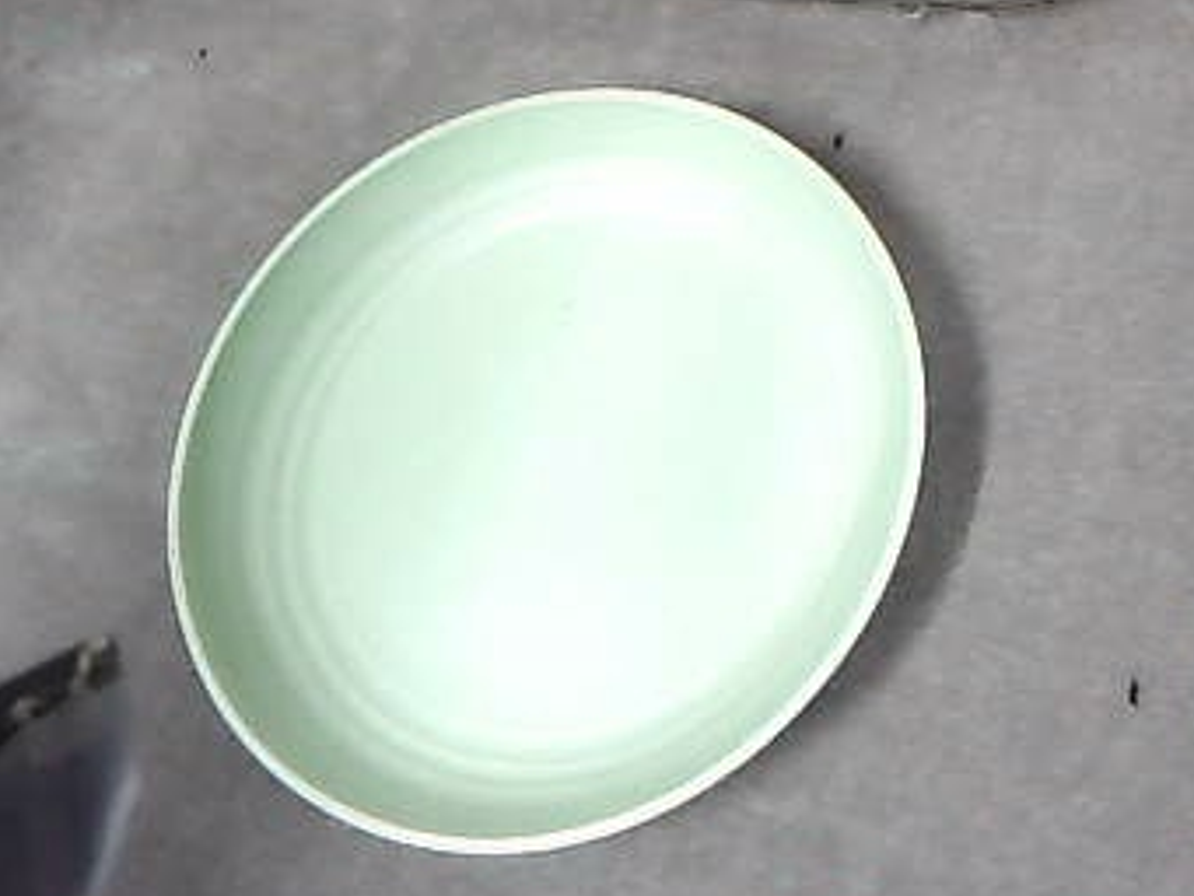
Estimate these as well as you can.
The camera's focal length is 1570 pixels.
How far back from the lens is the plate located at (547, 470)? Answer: 41.0 centimetres
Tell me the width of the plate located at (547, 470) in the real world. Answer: 19.8 centimetres
